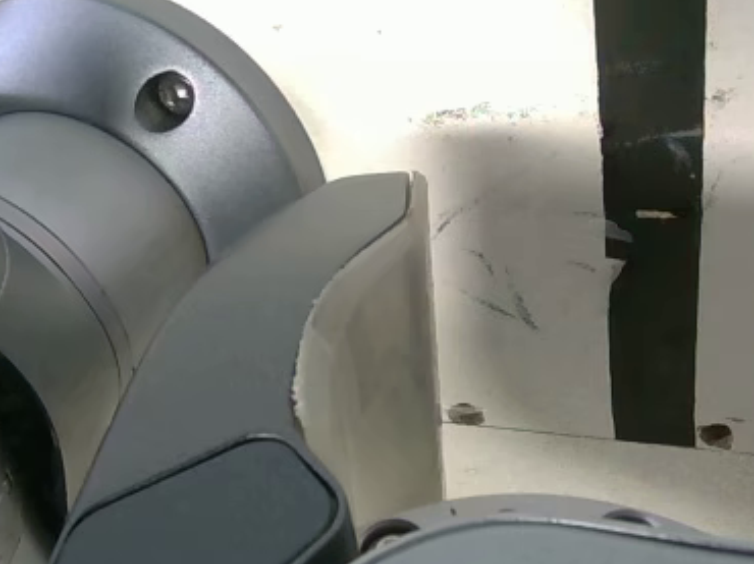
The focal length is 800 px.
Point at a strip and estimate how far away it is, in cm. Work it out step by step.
Pixel: (651, 113)
Opposite edges: (597, 105), (703, 108)
Apparent size = sqrt((703 - 597)^2 + (108 - 105)^2) = 106 px
Real size: about 2.0 cm
Depth = focal length * real size / apparent size = 800 * 2.0 / 106 = 15.1 cm
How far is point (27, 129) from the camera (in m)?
0.169
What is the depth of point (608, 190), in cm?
17.1
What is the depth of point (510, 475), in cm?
23.0
